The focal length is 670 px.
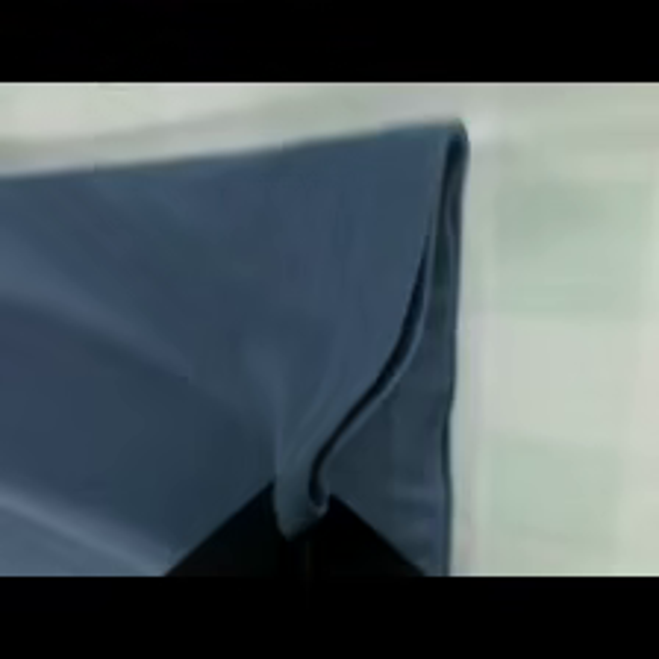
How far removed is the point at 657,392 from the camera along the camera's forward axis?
0.198 meters

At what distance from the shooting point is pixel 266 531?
154 millimetres
